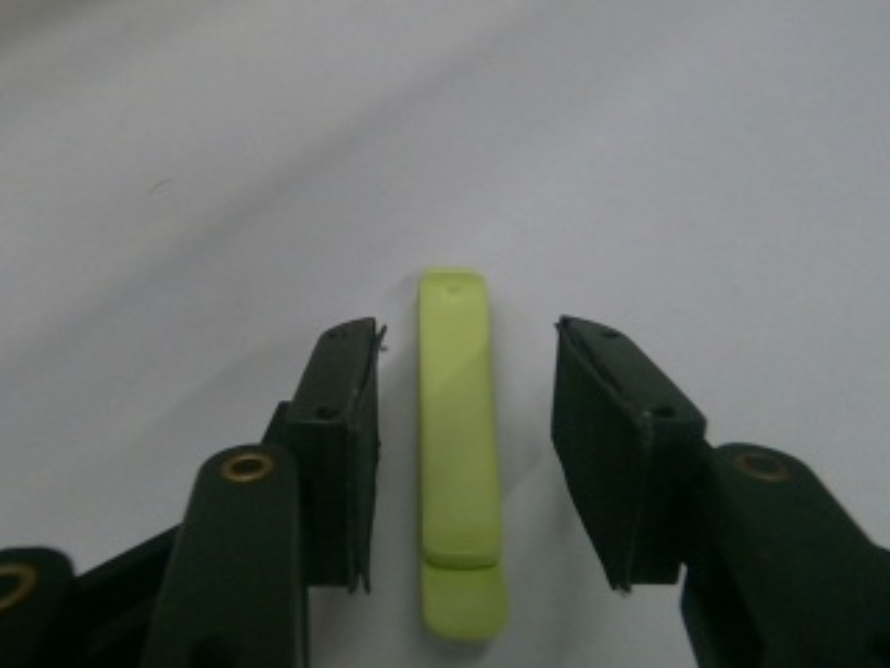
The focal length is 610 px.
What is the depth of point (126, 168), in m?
0.14
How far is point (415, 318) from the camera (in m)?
0.13
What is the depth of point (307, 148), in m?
0.14
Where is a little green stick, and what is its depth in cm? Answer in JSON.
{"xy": [457, 449], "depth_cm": 10.4}
